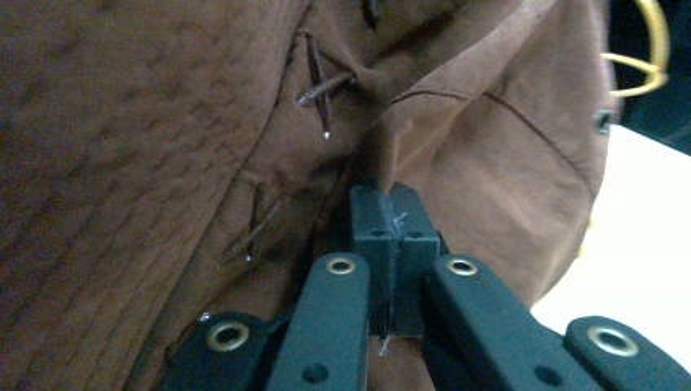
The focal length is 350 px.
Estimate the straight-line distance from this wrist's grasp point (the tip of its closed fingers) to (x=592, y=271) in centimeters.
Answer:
35.9

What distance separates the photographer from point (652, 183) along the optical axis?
0.48 meters

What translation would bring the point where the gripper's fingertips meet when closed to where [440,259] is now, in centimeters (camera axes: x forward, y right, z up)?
(-3.6, 1.2, -0.5)

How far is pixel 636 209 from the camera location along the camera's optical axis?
0.44 m

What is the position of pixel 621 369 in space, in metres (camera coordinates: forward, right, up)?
(0.050, 0.040, -0.025)

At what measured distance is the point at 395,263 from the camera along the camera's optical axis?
0.08 m

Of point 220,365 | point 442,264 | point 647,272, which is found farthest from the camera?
point 647,272

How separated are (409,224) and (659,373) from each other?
51 mm

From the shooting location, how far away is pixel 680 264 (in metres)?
0.36

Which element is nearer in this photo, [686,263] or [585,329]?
[585,329]

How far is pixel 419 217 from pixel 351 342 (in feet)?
0.15

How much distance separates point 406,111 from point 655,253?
426 millimetres

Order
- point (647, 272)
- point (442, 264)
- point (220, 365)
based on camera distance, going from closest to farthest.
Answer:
point (220, 365)
point (442, 264)
point (647, 272)

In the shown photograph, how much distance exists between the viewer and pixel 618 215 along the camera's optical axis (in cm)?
42.9

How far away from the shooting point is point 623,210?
43.6cm

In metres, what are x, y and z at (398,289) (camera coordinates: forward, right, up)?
(0.085, 0.013, -0.022)

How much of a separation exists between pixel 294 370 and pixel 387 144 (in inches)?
2.80

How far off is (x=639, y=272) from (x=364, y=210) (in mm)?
402

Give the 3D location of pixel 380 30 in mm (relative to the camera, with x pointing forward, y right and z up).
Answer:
(128, 13, 61)

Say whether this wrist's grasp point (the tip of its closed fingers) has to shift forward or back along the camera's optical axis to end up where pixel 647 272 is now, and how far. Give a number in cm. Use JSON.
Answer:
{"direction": "forward", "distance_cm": 24.5}

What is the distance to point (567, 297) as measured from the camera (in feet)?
1.11

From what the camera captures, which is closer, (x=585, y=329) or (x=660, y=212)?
(x=585, y=329)

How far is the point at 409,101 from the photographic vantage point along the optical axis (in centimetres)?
10.4

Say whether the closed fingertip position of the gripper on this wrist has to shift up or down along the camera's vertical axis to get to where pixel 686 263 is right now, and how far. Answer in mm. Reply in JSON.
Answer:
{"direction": "down", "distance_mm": 61}

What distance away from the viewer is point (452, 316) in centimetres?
6.4

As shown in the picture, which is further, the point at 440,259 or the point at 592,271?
the point at 592,271
